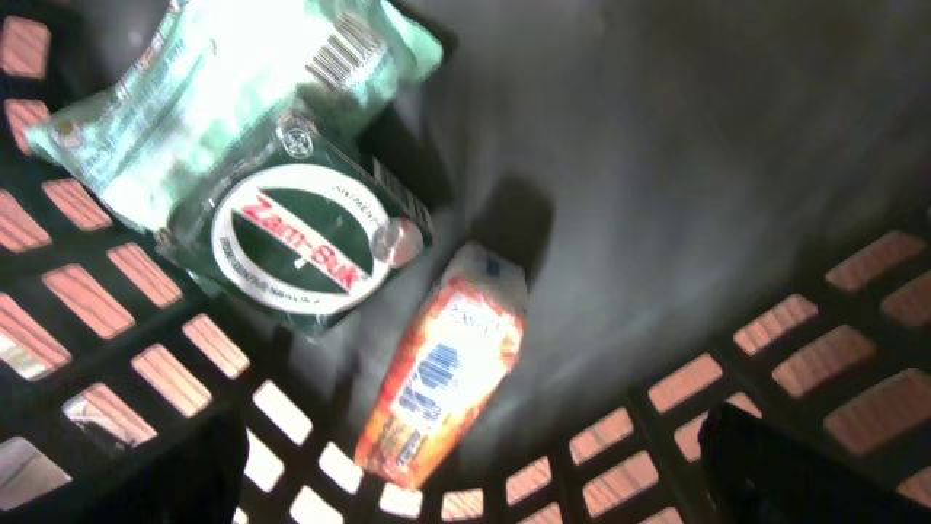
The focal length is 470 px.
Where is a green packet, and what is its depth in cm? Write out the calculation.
Position in the image: (298, 226)
Edges: (223, 161), (364, 299)
Size in the image = sqrt((364 - 223)**2 + (299 - 161)**2) = 197 px
Actual size ~ 6.2 cm
Distance = focal length * actual size / size in the image = 470 * 6.2 / 197 = 14.8 cm
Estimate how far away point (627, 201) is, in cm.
17.7
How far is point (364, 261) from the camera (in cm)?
15.9
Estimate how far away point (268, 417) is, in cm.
17.5
